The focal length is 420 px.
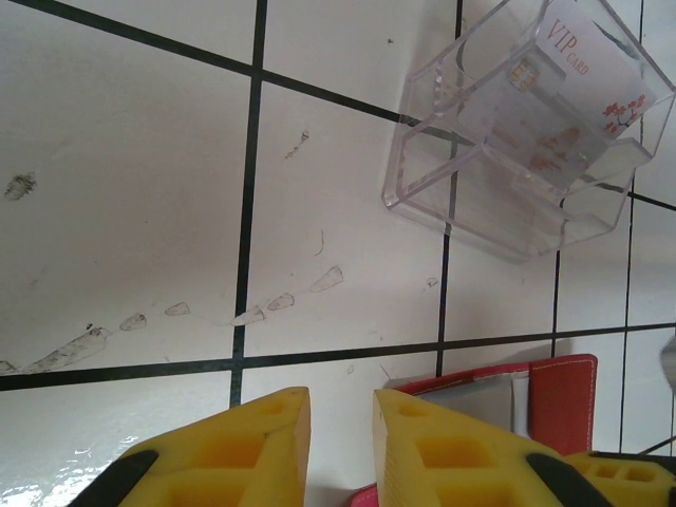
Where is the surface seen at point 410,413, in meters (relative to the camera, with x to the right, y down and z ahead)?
(0.014, 0.029, 0.077)

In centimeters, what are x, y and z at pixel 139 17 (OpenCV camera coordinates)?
(-5.8, -7.1, 12.3)

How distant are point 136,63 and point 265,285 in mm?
79

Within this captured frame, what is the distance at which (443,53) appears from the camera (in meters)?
0.192

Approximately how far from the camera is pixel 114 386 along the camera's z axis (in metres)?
0.121

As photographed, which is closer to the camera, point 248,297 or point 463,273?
point 248,297

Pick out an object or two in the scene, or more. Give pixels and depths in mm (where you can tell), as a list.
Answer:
- whitish card (585, 90): 173 mm
- clear plastic box (466, 201)

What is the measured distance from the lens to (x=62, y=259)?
11.4 centimetres

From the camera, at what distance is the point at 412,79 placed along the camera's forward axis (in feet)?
0.602

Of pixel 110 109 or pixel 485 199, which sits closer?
pixel 110 109

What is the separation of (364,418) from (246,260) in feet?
0.275

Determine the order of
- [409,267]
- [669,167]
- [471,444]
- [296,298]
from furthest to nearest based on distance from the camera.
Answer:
[669,167] > [409,267] > [296,298] > [471,444]

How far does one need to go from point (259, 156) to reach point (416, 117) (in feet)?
0.260

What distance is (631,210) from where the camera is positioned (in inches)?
12.16

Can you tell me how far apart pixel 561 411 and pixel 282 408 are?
22.6 cm

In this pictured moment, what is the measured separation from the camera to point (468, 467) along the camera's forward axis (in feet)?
0.230

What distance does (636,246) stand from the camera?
1.031 ft

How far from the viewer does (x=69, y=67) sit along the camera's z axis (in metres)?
0.113
